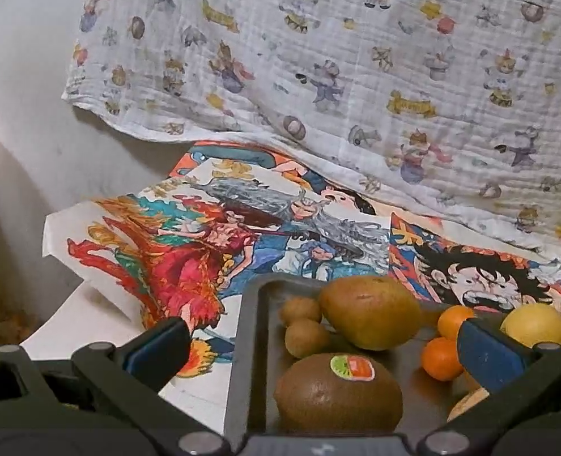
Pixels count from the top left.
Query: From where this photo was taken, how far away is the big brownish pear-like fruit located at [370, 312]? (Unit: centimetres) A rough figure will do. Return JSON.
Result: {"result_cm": 27}
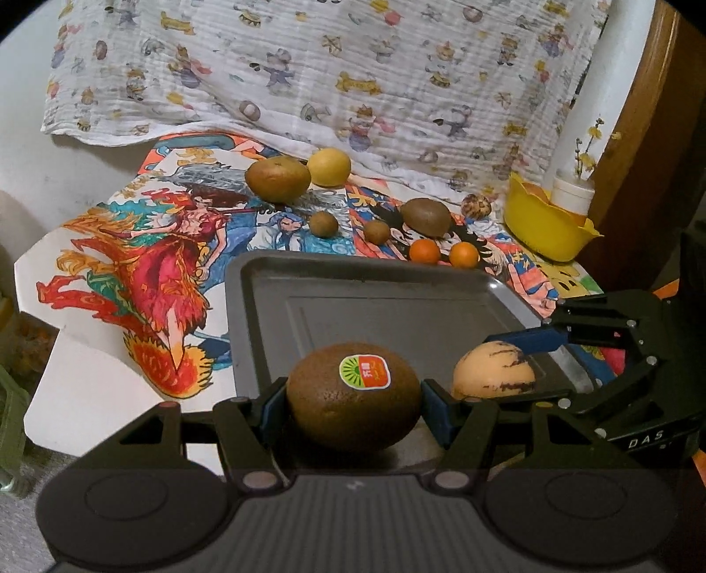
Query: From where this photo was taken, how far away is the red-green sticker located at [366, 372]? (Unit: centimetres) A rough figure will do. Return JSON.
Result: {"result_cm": 13}
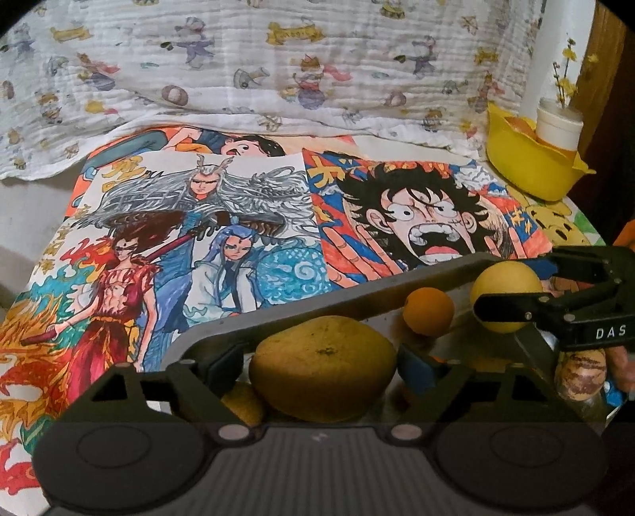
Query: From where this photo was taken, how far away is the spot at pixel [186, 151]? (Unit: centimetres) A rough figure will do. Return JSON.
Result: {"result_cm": 31}
